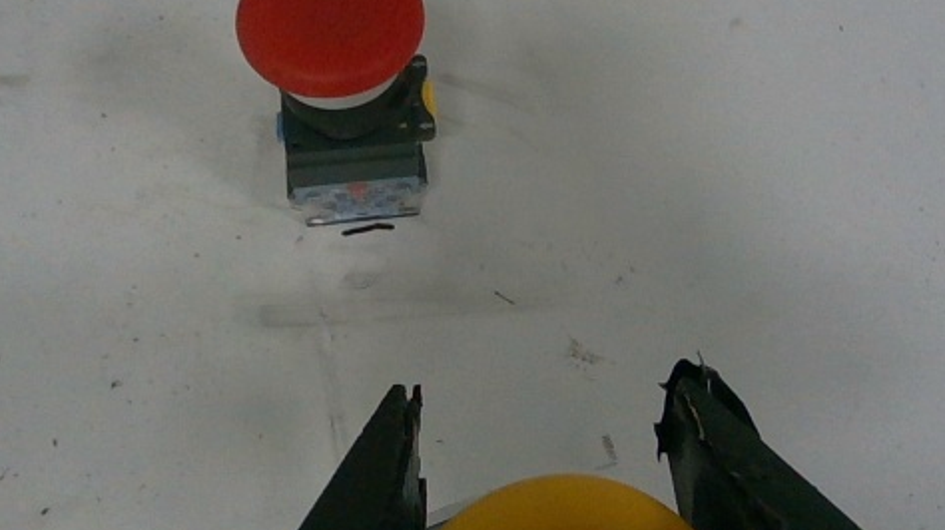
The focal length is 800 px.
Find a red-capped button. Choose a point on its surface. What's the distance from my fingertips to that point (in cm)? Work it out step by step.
Where the fingertips would meet: pixel (507, 396), depth ≈ 10.0 cm
Red-capped button: pixel (329, 24), depth ≈ 16.3 cm
Forward = object depth - fingertip depth = 16.3 - 10.0 = 6.3 cm
Right of the fingertips ≈ -3.1 cm
Down from the fingertips ≈ -6.2 cm
Distance = √(forward² + right² + down²) = √(6.3² + (-3.1)² + (-6.2)²) = 9.4 cm
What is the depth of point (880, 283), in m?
0.221
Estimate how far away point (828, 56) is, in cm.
25.2
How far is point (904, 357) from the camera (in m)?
0.213
